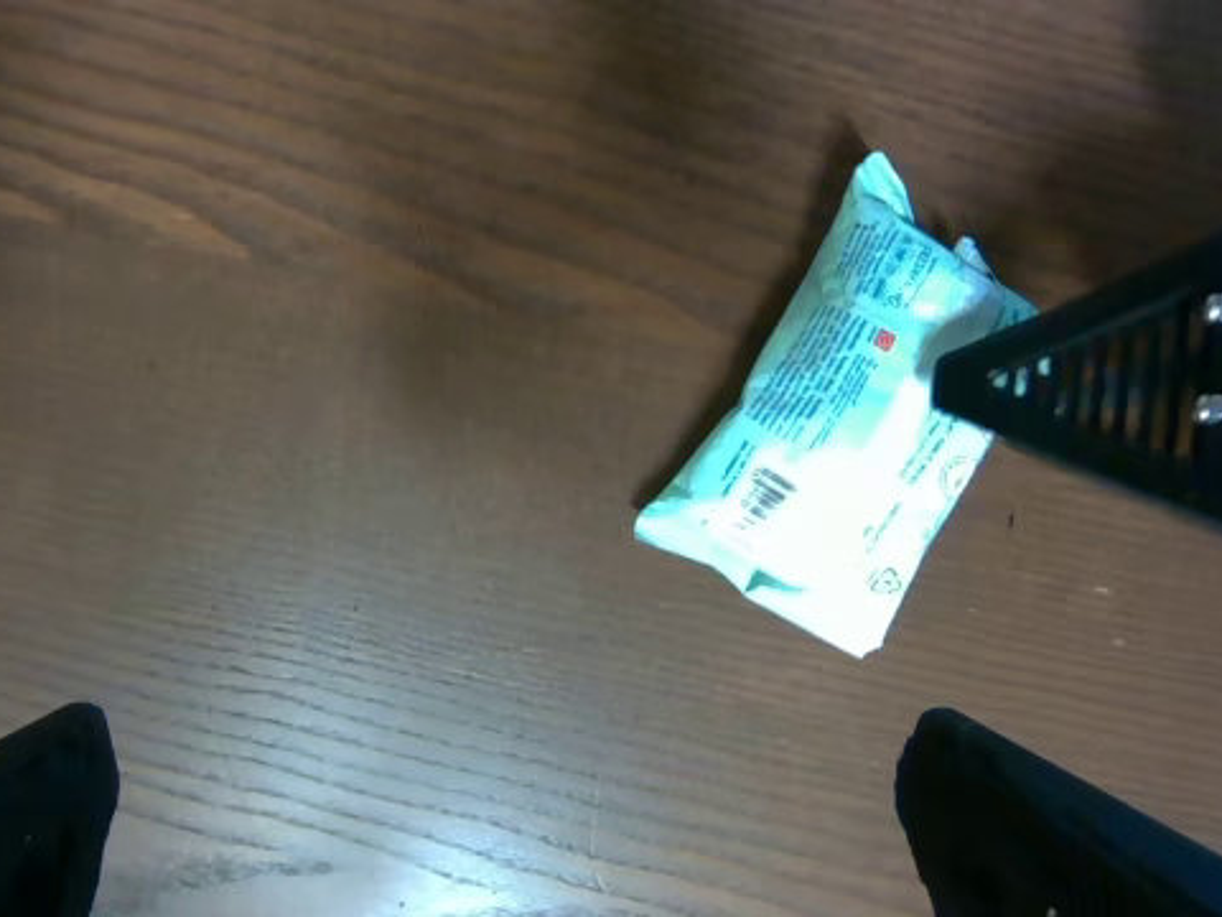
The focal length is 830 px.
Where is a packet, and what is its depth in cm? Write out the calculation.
Location: (810, 497)
Endpoints: (765, 349), (968, 476)
Span in pixels = √((968 - 765)² + (476 - 349)²) = 239 px
Real span ≈ 6.9 cm
Depth = focal length · real span / span in pixels = 830 · 6.9 / 239 = 24.0 cm
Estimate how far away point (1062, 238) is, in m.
0.27
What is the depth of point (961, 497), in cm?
26.9
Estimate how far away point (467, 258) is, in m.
0.26
